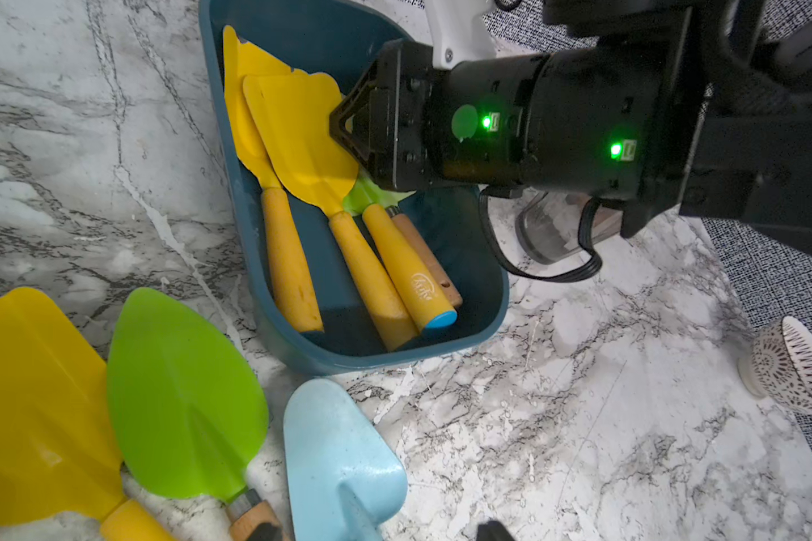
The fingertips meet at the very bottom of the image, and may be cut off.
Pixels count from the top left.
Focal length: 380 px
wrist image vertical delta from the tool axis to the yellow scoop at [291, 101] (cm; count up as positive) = +9.7
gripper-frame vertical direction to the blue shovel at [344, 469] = down
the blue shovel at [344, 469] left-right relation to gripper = left
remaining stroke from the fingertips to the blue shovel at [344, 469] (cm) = 9.0
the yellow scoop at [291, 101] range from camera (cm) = 25.1
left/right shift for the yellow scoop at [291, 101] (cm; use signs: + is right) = -5.4
